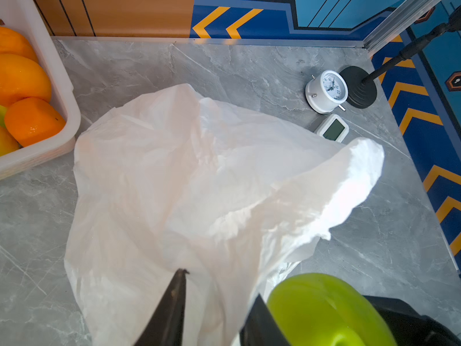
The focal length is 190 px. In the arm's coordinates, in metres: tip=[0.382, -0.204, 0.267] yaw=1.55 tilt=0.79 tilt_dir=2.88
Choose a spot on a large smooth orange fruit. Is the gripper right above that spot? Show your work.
Large smooth orange fruit: at (15, 80)
Spot straight below the gripper: (174, 247)
Offset right in the picture ≈ -0.222 m
Offset up in the picture ≈ 0.201 m
Picture right, in the arm's axes = (cos(yaw), sin(yaw)) = (cos(1.55), sin(1.55)) = (0.021, 1.000)
Picture up, in the arm's axes = (-sin(yaw), cos(yaw)) = (-1.000, 0.021)
Move = offset right × picture right + offset up × picture up = -0.222 × (0.021, 1.000) + 0.201 × (-1.000, 0.021) = (-0.206, -0.218) m
Goal = tip + move = (0.382, -0.204) + (-0.206, -0.218) = (0.176, -0.422) m
Length of the move = √((-0.206)² + (-0.218)²) = 0.300 m
Lined up (within 0.02 m)? 0.300 ≥ 0.02, so no
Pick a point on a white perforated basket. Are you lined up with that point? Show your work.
White perforated basket: at (15, 18)
Spot straight below the gripper: (174, 247)
Offset right in the picture ≈ -0.259 m
Offset up in the picture ≈ 0.313 m
Picture right, in the arm's axes = (cos(yaw), sin(yaw)) = (cos(1.55), sin(1.55)) = (0.021, 1.000)
Picture up, in the arm's axes = (-sin(yaw), cos(yaw)) = (-1.000, 0.021)
Move = offset right × picture right + offset up × picture up = -0.259 × (0.021, 1.000) + 0.313 × (-1.000, 0.021) = (-0.318, -0.252) m
Goal = tip + move = (0.382, -0.204) + (-0.318, -0.252) = (0.064, -0.456) m
Length of the move = √((-0.318)² + (-0.252)²) = 0.406 m
Lined up (within 0.02 m)? 0.406 ≥ 0.02, so no
